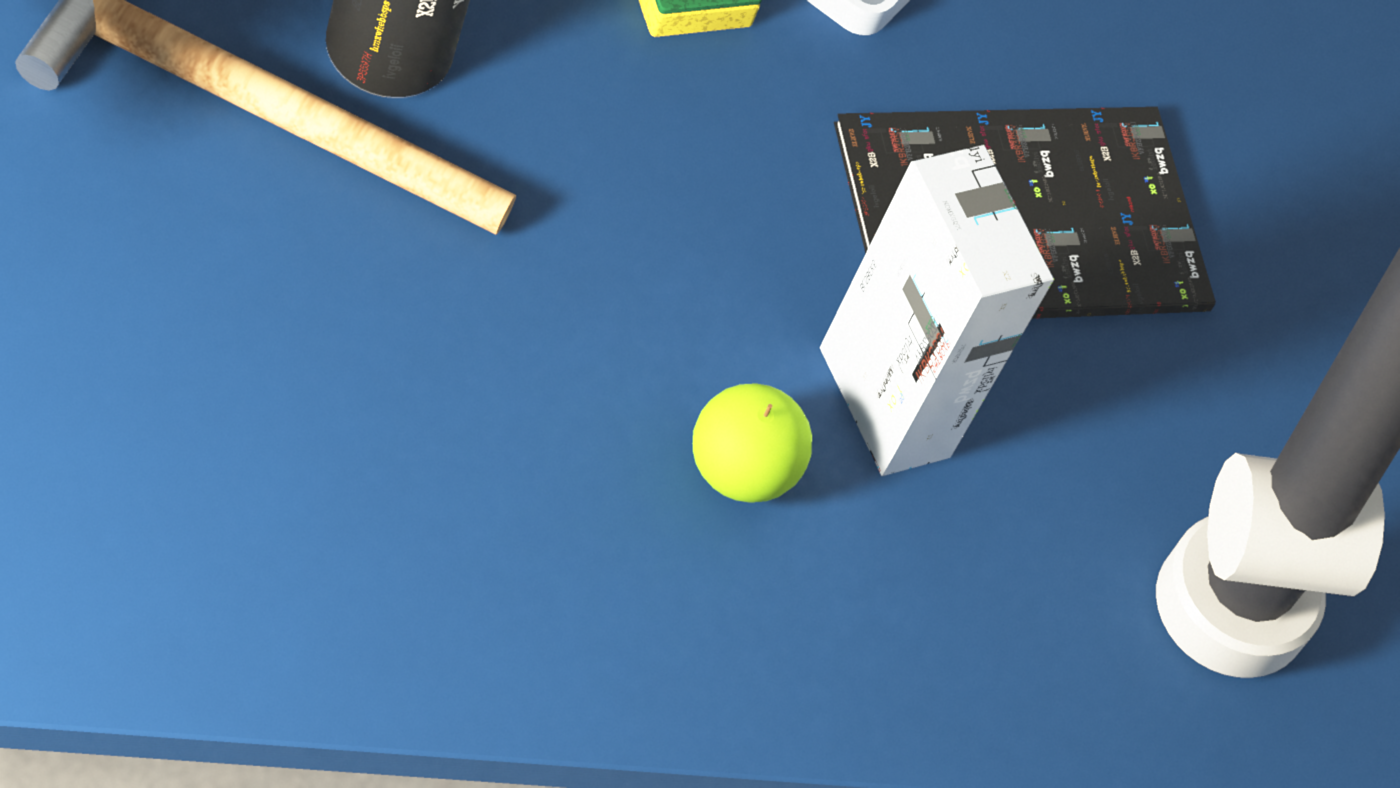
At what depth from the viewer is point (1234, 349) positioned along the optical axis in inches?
79.83

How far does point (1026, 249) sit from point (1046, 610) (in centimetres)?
22.5

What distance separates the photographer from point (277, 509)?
6.002 ft

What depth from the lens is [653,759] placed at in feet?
5.92

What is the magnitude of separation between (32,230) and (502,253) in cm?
25.9

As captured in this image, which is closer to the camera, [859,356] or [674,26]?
[859,356]

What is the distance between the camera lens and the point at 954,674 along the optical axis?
1872mm

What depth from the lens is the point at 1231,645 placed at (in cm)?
188.3

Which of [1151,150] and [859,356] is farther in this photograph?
[1151,150]

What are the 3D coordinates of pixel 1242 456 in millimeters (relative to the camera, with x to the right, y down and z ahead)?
(287, 33, 1839)

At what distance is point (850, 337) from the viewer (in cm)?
192.1

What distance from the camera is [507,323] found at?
1922 mm

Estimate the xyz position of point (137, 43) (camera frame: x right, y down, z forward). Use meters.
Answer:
(-0.314, -0.195, 1.938)

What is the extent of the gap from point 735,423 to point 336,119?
289 mm

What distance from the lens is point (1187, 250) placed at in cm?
204.5

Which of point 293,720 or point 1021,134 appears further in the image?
point 1021,134

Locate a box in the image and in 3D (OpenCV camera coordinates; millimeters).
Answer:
[935,309], at (123, -44, 1819)
